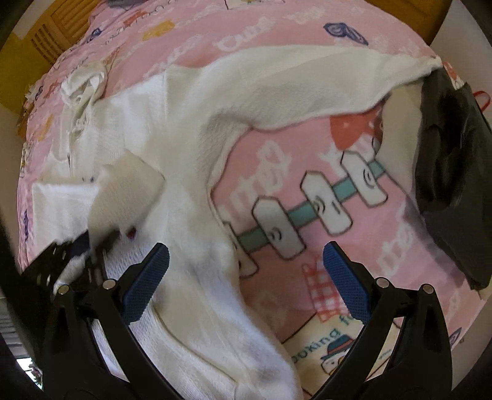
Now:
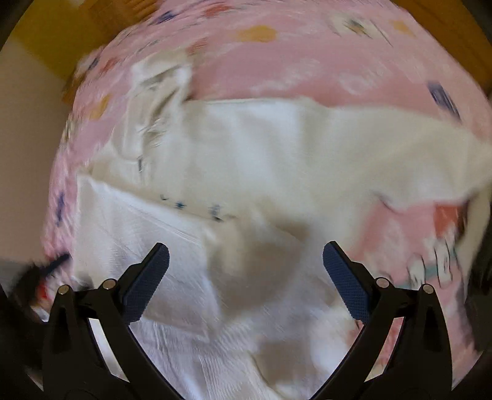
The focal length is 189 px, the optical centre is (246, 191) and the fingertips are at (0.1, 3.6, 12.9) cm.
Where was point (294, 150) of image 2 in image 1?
[162, 110]
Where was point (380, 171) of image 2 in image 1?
[242, 100]
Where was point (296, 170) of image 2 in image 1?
[163, 124]
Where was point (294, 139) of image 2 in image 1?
[162, 101]
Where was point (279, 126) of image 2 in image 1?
[153, 95]
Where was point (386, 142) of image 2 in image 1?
[252, 76]
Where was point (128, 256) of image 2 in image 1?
[66, 236]
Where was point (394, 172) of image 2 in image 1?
[260, 97]
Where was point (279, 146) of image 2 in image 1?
[152, 110]
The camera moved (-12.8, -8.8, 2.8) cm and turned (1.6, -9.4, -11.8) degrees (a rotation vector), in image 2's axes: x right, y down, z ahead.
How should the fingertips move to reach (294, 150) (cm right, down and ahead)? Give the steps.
In image 1: (162, 110)
Lens distortion: too large to triangulate
Estimated depth ≈ 25.4 cm
Right of the camera ≈ 6.7 cm
Down from the camera ≈ -5.7 cm
Offset = (right, down, depth) - fingertips = (6.7, -5.7, 25.4) - (0.1, 3.6, 12.9) = (6.6, -9.3, 12.5) cm
Between the fingers? no
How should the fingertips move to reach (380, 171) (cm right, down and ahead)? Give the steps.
In image 1: (242, 100)
Lens distortion: too large to triangulate
Estimated depth ≈ 21.7 cm
Right of the camera ≈ 18.9 cm
Down from the camera ≈ -2.8 cm
Offset = (right, down, depth) - fingertips = (18.9, -2.8, 21.7) - (0.1, 3.6, 12.9) = (18.8, -6.4, 8.8) cm
Between the fingers? no
